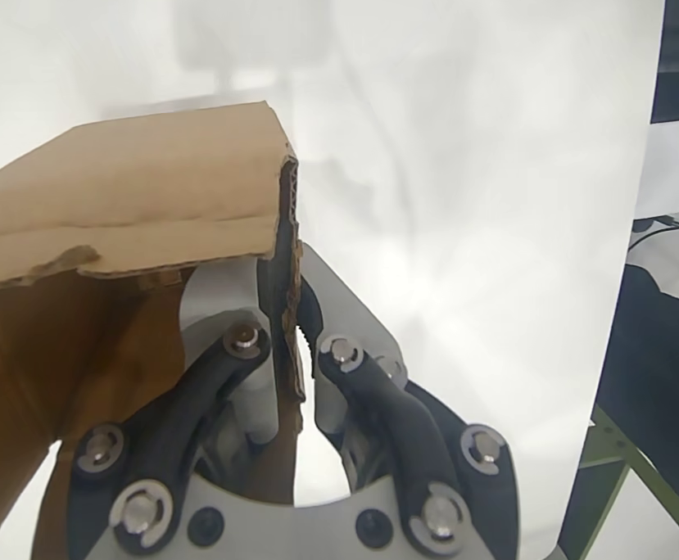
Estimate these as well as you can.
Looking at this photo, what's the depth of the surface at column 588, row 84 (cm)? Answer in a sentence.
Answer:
Seen from the camera, the surface at column 588, row 84 lies at a depth of 20.2 cm.
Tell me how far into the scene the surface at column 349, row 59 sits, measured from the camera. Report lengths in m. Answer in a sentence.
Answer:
Looking through the camera, the surface at column 349, row 59 is about 0.174 m away.
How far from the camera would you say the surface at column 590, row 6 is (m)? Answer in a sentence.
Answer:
In camera coordinates, the surface at column 590, row 6 has a depth of 0.183 m.
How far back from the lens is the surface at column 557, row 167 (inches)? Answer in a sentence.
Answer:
The camera is separated from the surface at column 557, row 167 by 8.7 in.
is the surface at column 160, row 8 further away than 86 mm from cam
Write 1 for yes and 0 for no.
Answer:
1
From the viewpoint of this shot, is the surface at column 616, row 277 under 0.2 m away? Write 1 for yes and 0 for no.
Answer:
0
